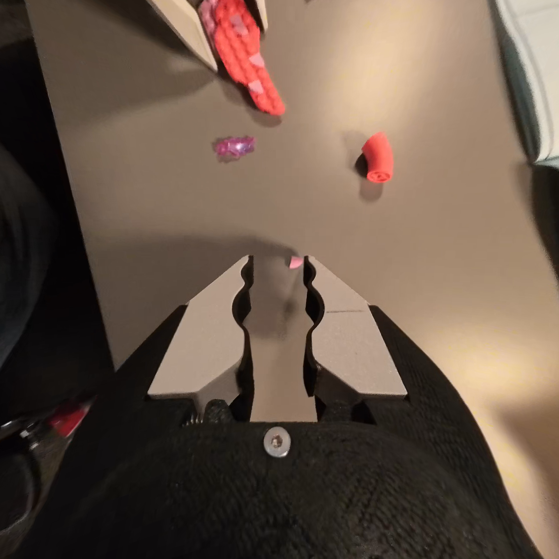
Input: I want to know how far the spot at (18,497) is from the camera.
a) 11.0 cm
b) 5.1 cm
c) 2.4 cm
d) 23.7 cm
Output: d
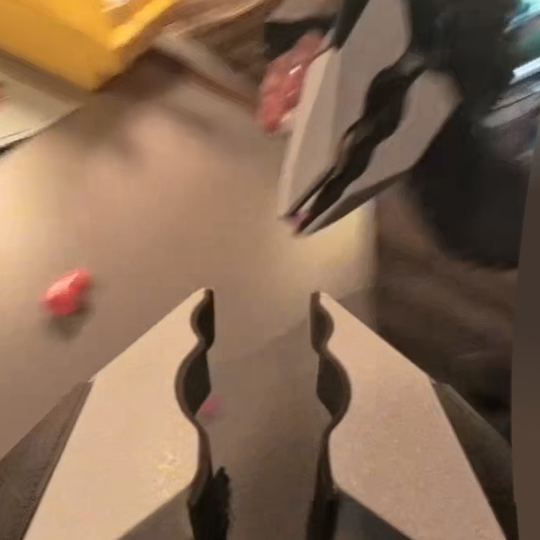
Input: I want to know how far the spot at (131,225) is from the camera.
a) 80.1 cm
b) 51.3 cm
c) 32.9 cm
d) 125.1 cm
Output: c
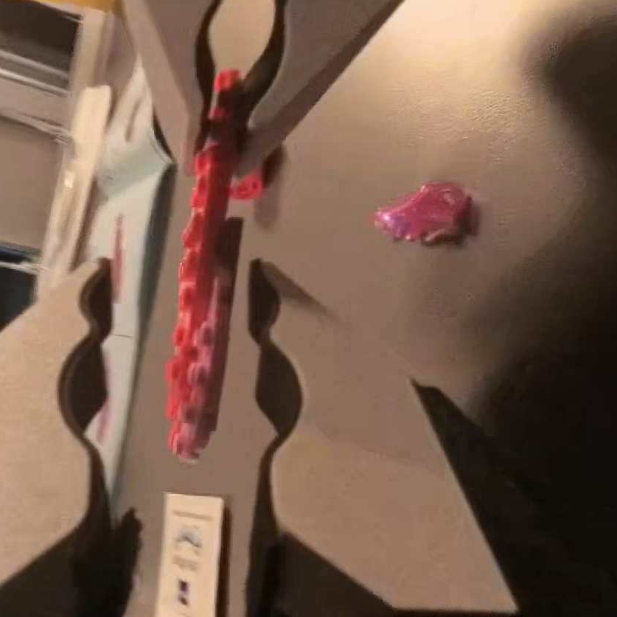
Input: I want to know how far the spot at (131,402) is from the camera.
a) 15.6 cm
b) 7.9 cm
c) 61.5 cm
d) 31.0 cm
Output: d
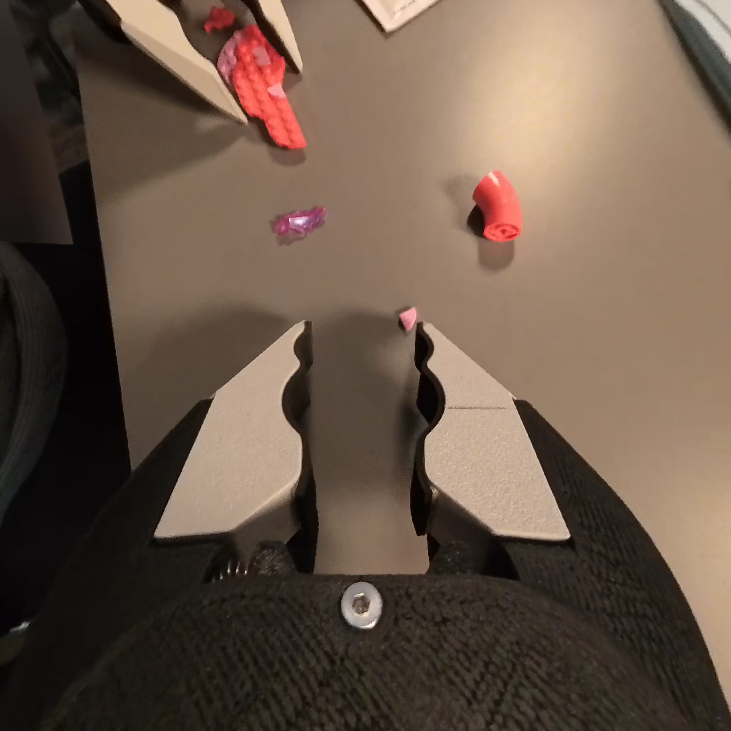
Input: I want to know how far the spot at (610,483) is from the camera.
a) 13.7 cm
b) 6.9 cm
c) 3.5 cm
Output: a
